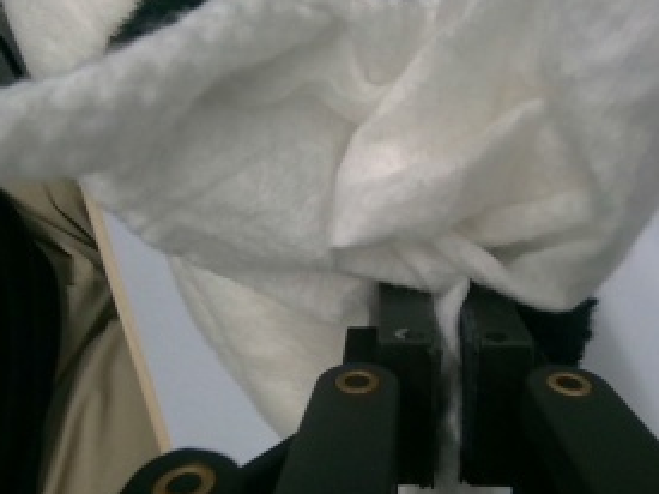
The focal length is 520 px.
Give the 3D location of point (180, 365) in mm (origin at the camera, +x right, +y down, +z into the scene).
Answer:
(-64, 52, 235)

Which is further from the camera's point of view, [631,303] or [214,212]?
[631,303]

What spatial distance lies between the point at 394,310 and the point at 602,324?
0.159 meters

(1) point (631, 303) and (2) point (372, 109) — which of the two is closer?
(2) point (372, 109)

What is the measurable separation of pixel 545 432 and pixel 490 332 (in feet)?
0.064

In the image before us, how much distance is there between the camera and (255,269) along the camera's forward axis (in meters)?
0.106

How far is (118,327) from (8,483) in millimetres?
112

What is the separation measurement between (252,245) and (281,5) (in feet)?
0.134

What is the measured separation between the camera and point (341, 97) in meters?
0.095

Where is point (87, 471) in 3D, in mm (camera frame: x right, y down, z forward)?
(-152, 143, 342)

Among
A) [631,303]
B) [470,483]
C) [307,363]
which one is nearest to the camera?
[470,483]

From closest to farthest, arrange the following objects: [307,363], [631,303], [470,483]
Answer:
[470,483], [307,363], [631,303]

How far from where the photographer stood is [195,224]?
9.6cm

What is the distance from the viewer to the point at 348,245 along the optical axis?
9.2cm

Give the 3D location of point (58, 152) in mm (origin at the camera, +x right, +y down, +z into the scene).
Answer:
(-41, -14, 84)

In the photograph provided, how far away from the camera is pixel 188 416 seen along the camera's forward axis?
0.742 ft

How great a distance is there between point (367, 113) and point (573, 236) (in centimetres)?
4.3

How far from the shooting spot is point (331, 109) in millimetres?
96

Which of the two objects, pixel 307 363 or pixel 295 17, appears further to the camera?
pixel 307 363

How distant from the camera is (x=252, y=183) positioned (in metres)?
0.094

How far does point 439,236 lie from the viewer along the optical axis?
92 millimetres

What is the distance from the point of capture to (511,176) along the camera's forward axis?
0.088m
